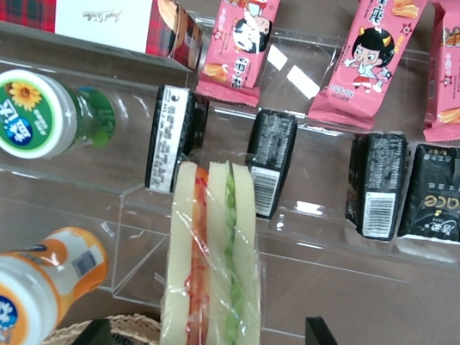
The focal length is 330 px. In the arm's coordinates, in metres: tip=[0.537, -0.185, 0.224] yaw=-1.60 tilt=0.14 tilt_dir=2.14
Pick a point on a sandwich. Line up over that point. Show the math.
Sandwich: pixel (212, 292)
Going straight down, the gripper lands at: (215, 307)
Offset right in the image: about -0.003 m
Offset up in the image: about 0.005 m
Image right, in the arm's axes = (cos(yaw), sin(yaw)) = (cos(-1.60), sin(-1.60)) = (-0.029, -1.000)
Image up, in the arm's axes = (-sin(yaw), cos(yaw)) = (1.000, -0.029)
Move = offset right * image right + offset up * image up = -0.003 * (-0.029, -1.000) + 0.005 * (1.000, -0.029) = (0.005, 0.003) m
Goal = tip + move = (0.537, -0.185) + (0.005, 0.003) = (0.542, -0.182) m
Distance to move = sqrt(0.005^2 + 0.003^2) = 0.006 m
Already lined up (within 0.02 m)? 0.006 < 0.02, so yes
